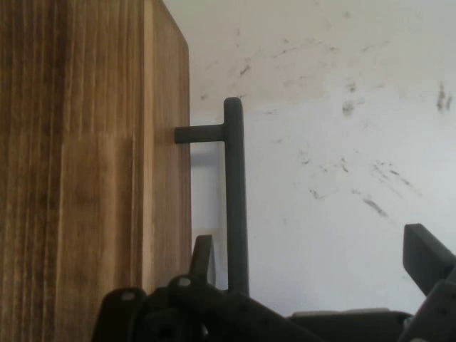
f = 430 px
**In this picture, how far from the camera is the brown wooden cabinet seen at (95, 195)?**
About 10.7 in

